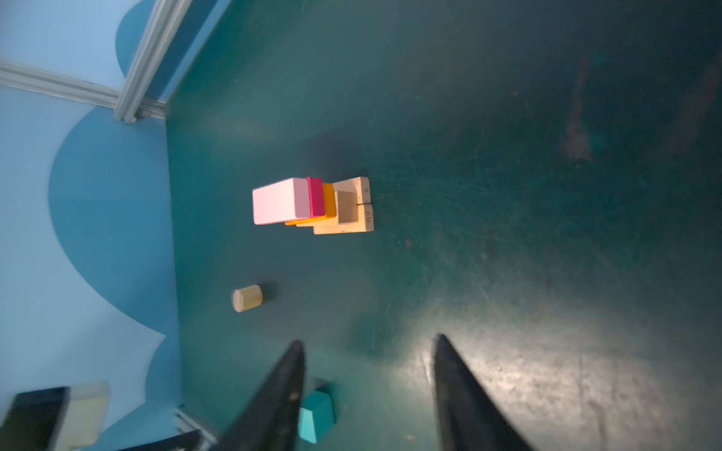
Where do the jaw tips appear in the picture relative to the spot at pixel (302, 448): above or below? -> above
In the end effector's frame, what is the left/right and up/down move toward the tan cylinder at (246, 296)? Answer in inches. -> 6.5 left, 7.2 down
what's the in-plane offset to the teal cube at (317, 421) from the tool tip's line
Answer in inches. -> 1.9 left, 9.0 down
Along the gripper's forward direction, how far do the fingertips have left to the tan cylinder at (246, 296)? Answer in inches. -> 8.3
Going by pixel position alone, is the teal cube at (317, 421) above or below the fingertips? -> below
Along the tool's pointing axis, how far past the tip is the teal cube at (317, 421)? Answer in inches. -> 3.4
